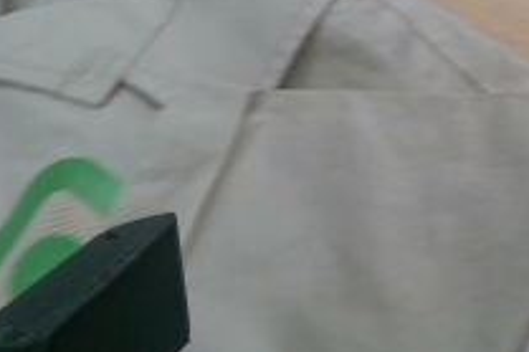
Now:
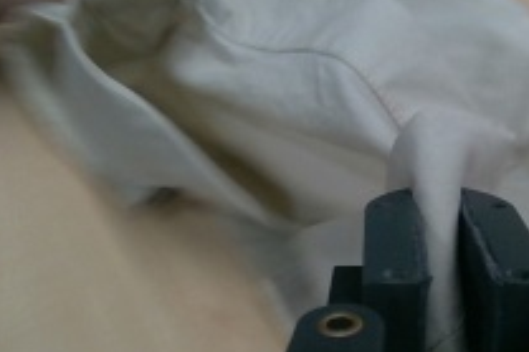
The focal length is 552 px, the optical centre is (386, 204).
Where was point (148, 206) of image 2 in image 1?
out of view
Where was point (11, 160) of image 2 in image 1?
out of view
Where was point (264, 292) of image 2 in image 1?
out of view
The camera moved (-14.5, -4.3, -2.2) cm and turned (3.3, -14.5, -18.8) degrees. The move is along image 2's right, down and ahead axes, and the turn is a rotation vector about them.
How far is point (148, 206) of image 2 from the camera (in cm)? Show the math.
Match in image 1: out of view, so can't triangulate
Depth ≈ 23.3 cm
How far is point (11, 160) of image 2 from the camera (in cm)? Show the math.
Match in image 1: out of view, so can't triangulate
Depth ≈ 25.4 cm
